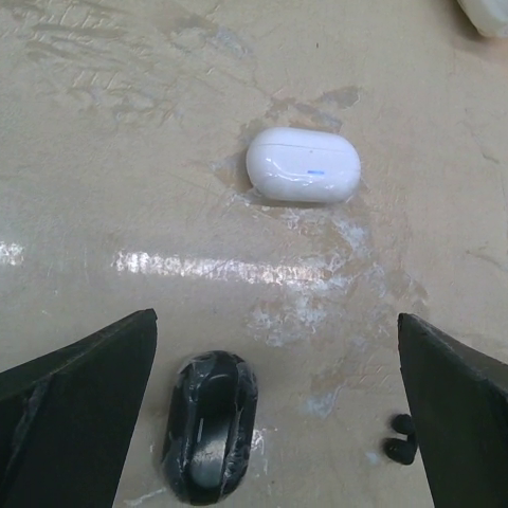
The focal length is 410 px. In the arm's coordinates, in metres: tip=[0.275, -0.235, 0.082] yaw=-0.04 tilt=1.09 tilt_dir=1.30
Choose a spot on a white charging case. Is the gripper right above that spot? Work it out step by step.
White charging case: pixel (294, 164)
Where the gripper would land: (224, 330)
Offset right in the picture ≈ 0.027 m
Offset up in the picture ≈ 0.084 m
Picture right, in the arm's axes = (cos(yaw), sin(yaw)) = (cos(-0.04), sin(-0.04)) = (0.999, -0.040)
Picture up, in the arm's axes = (-sin(yaw), cos(yaw)) = (0.040, 0.999)
Move = offset right × picture right + offset up × picture up = 0.027 × (0.999, -0.040) + 0.084 × (0.040, 0.999) = (0.030, 0.083) m
Goal = tip + move = (0.275, -0.235) + (0.030, 0.083) = (0.305, -0.152) m
Length of the move = √(0.030² + 0.083²) = 0.088 m
Lined up (within 0.02 m)? 0.088 ≥ 0.02, so no
